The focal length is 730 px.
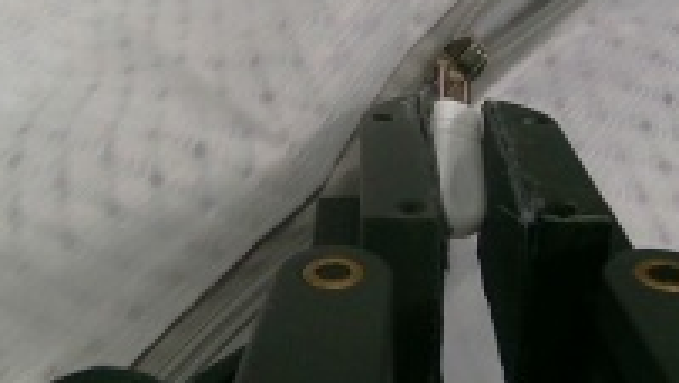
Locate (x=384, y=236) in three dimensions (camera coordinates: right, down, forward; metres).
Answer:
(0.005, 0.005, 0.080)

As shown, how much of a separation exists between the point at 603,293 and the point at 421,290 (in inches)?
0.77

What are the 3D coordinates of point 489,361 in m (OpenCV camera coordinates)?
(0.024, 0.027, 0.117)

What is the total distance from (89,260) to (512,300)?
0.059m

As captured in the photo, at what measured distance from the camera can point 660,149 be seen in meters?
0.154

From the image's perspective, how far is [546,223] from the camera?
7.5 cm

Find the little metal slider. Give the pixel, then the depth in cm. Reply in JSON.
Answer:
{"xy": [465, 58], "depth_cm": 13.2}

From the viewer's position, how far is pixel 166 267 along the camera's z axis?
4.11 inches

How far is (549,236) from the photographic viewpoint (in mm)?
75

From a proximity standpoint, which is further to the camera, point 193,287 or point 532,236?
point 193,287

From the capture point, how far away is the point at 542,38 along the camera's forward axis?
0.149 m

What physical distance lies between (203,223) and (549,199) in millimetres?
51

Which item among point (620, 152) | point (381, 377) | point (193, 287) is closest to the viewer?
point (381, 377)

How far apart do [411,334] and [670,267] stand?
0.027 metres

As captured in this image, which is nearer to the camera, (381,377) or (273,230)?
(381,377)

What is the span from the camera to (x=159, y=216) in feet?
0.341

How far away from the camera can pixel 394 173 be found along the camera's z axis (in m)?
0.089

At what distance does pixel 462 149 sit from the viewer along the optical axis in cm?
10.3
